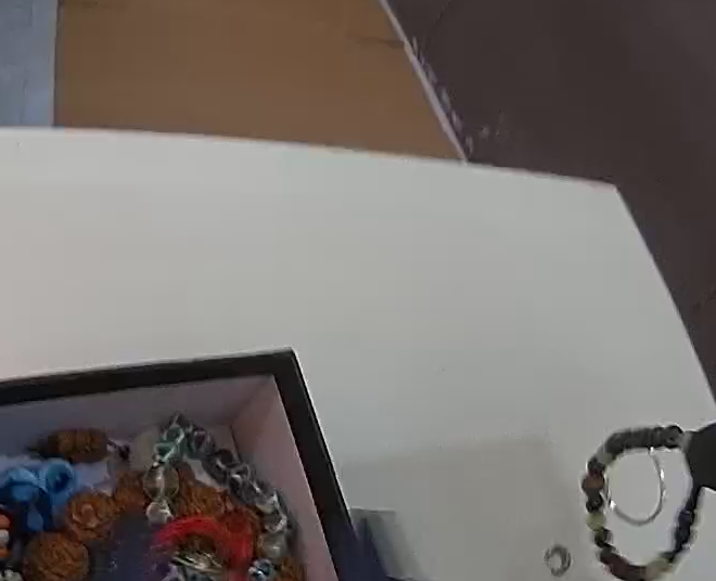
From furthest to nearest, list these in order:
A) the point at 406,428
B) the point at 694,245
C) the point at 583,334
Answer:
the point at 694,245
the point at 583,334
the point at 406,428

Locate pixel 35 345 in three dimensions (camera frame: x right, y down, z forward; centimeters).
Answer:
(-11.7, 1.9, 22.2)

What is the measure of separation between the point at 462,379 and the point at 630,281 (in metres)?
0.17

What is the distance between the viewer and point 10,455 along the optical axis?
177 millimetres

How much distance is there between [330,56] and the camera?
3.919 ft

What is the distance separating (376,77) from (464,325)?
988 millimetres

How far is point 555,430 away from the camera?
31.5 centimetres

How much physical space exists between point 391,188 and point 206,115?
2.297 feet

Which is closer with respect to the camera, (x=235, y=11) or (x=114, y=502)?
(x=114, y=502)

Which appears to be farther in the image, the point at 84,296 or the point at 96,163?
the point at 96,163

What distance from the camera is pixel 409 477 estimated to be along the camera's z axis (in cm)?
26.5

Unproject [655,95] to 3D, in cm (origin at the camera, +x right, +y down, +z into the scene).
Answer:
(41.3, -26.9, 82.5)

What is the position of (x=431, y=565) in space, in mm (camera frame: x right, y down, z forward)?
(32, 107, 247)

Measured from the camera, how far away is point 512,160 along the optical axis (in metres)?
1.08

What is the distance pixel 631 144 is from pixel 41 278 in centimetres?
83.4

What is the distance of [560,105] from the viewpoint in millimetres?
987

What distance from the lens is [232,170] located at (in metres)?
0.31

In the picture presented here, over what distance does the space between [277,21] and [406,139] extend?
13.43 inches

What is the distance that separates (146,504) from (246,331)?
10.1 centimetres

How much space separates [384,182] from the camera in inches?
13.89

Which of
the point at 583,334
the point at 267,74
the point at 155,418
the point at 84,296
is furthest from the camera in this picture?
the point at 267,74

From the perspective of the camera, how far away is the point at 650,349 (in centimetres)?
38.2

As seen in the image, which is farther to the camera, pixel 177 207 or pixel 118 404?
pixel 177 207
